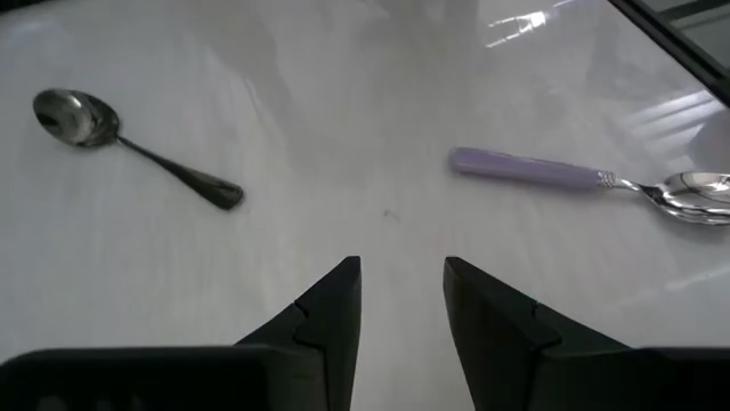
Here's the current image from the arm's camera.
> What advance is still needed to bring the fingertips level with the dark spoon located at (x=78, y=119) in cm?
19.7
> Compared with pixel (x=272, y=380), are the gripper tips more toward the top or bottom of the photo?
Top.
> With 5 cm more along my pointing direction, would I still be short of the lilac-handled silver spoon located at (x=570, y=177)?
Yes.
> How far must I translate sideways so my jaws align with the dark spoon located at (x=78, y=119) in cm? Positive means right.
-24.0
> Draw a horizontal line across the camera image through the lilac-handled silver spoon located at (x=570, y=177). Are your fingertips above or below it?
Below.
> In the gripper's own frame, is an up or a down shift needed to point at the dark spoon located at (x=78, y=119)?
up
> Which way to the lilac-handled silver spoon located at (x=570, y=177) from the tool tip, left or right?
right
